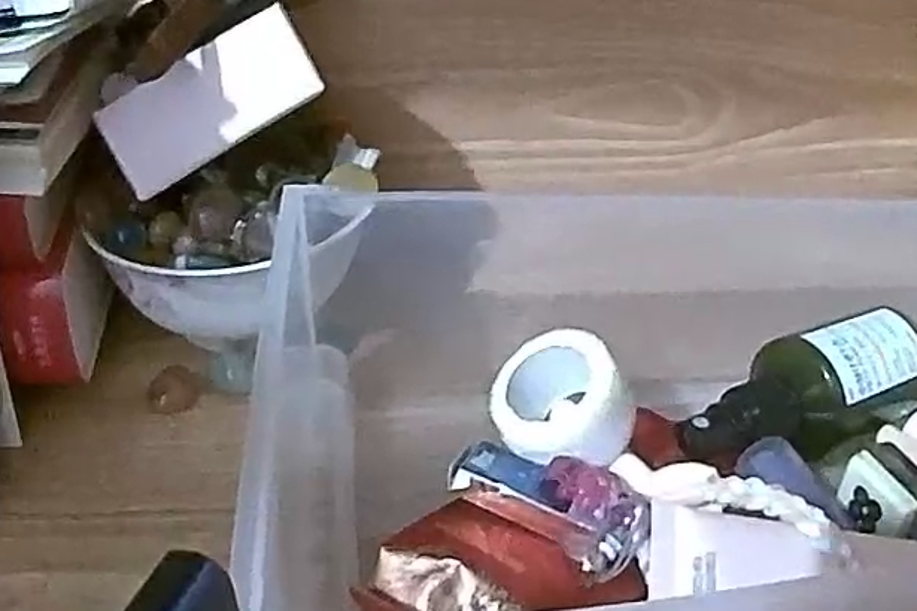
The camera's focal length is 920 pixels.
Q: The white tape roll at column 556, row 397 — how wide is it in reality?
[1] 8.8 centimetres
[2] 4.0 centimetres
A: 2
